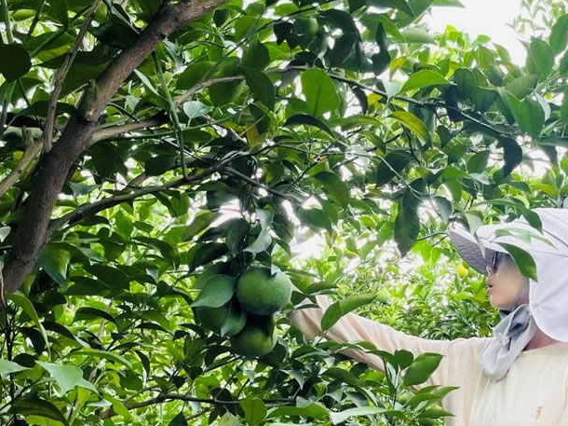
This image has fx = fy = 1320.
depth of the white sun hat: 2.89 m
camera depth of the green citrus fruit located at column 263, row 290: 2.33 m
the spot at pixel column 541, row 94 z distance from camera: 2.37 m
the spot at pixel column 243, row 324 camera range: 2.37 m
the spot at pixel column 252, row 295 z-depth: 2.33 m
